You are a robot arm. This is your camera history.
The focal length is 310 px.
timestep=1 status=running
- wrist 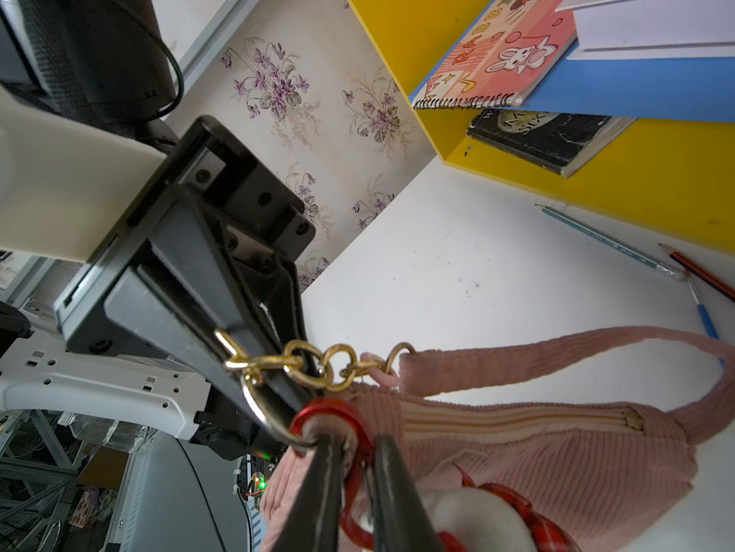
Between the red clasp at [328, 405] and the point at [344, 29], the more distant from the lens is the point at [344, 29].
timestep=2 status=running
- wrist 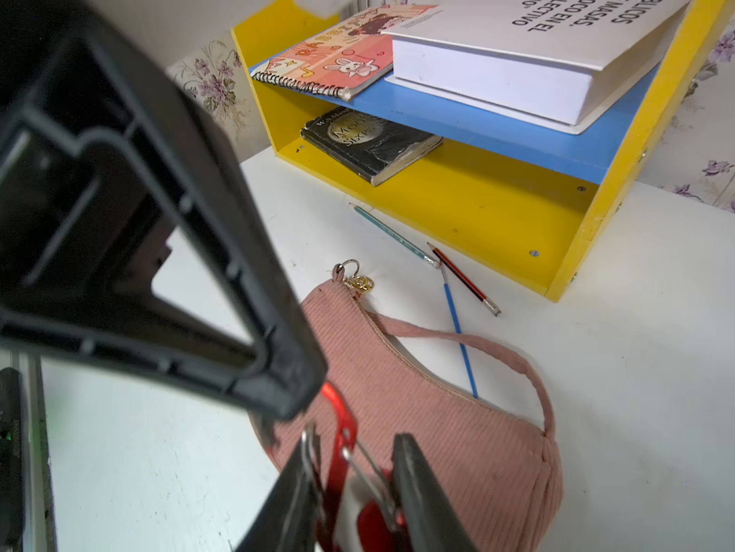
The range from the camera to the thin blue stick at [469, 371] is 29 centimeters.
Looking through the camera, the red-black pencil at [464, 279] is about 35 centimeters away.
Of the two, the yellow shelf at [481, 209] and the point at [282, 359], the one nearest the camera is the point at [282, 359].
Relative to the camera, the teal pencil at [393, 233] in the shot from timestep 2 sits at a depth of 41 centimeters.
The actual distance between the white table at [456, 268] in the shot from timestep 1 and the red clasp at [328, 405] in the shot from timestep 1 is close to 39 centimeters.
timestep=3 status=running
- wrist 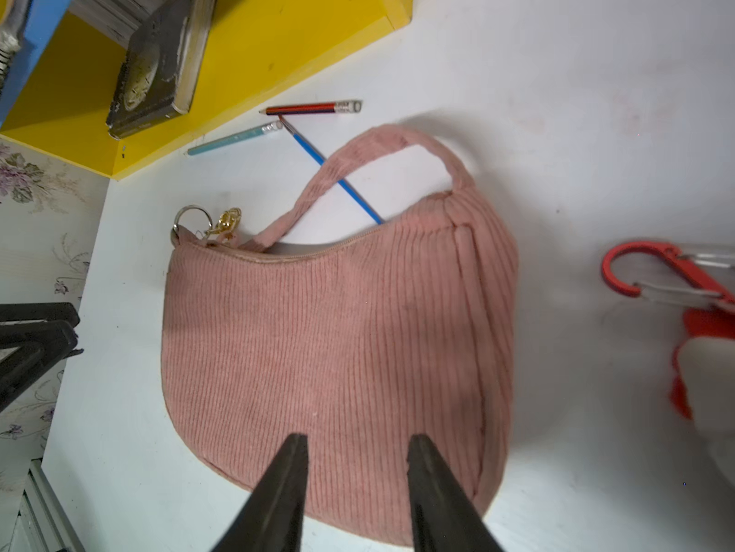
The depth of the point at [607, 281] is 13 centimeters.
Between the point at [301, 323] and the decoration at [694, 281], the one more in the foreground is the decoration at [694, 281].
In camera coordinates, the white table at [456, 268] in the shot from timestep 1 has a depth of 45 centimeters.
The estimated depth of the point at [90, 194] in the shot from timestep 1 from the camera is 10 centimeters.
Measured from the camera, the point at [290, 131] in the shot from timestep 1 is 57 centimeters away.
